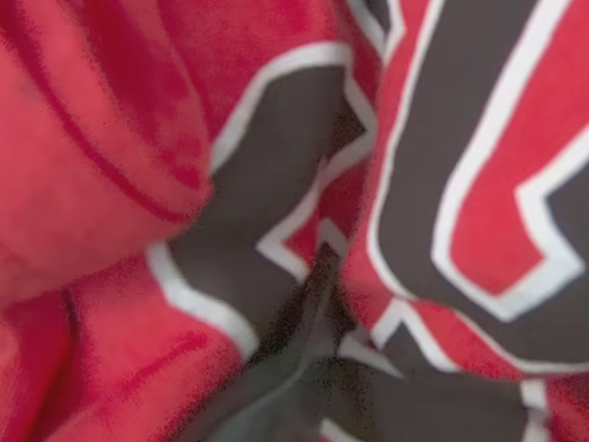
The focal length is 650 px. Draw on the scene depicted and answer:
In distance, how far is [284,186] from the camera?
95 mm

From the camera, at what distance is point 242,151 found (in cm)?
9.5

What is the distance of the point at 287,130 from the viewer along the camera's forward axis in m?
0.094

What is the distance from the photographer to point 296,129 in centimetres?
9.4

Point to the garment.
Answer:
(525, 169)
